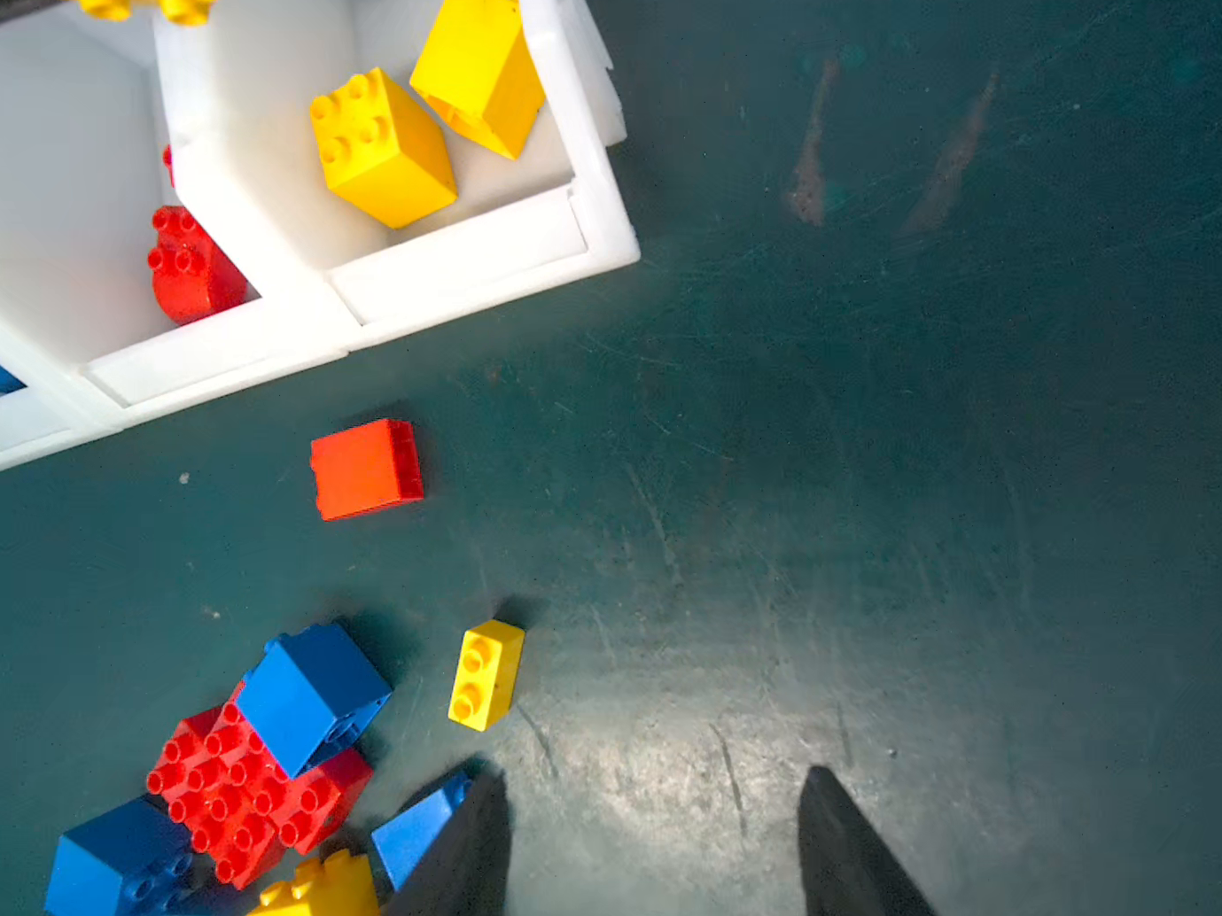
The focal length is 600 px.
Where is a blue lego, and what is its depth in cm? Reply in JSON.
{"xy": [402, 840], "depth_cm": 23.0}
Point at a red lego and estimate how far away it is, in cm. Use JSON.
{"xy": [367, 470], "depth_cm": 24.0}
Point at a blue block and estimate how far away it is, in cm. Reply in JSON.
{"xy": [125, 857], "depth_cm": 25.5}
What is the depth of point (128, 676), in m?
0.288
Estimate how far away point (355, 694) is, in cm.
23.7
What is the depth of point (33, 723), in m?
0.303
